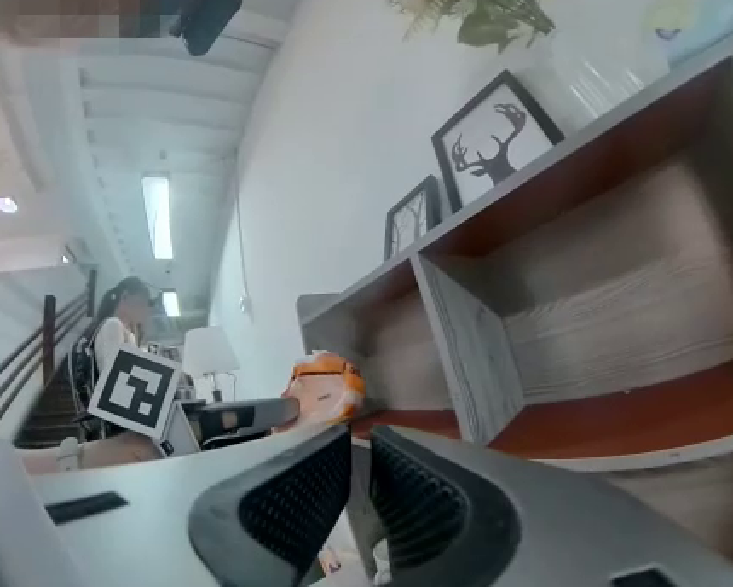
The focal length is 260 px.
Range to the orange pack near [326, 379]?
291 millimeters

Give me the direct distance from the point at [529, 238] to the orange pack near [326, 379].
293 millimeters

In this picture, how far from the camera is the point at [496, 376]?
263 millimeters

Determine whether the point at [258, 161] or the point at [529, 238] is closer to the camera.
the point at [529, 238]

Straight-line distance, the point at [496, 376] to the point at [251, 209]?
1429 millimeters

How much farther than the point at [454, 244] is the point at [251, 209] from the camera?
1065 millimeters

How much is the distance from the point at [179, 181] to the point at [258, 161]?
1228 millimeters

